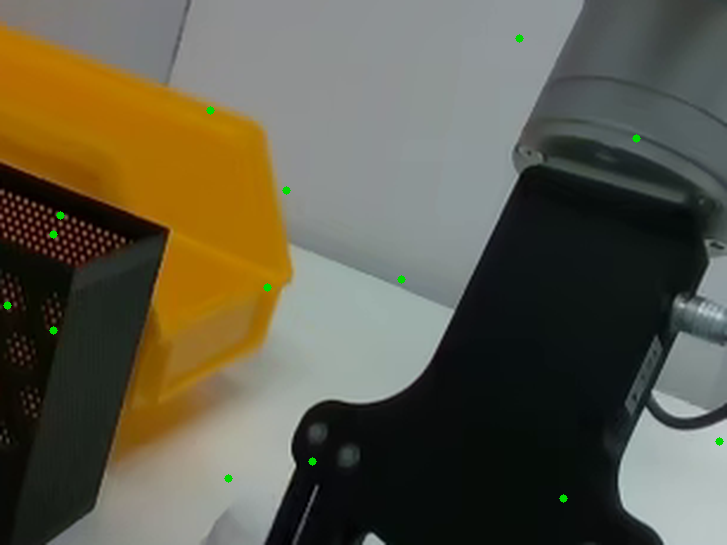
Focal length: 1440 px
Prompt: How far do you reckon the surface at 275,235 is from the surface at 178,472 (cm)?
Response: Estimated: 13.2 cm.

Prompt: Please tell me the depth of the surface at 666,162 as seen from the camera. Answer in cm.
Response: The surface at 666,162 sits about 29.7 cm away.

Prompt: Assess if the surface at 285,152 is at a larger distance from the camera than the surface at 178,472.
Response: yep

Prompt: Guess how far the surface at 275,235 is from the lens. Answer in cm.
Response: It's 66.1 cm away.

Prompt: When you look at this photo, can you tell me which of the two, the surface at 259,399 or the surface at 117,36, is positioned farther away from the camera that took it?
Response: the surface at 117,36

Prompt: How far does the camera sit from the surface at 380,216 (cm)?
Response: Estimated at 96.2 cm.

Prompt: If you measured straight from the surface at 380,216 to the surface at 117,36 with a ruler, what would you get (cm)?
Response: Just about 20.8 cm.

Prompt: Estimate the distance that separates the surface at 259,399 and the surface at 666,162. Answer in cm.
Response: About 41.1 cm.

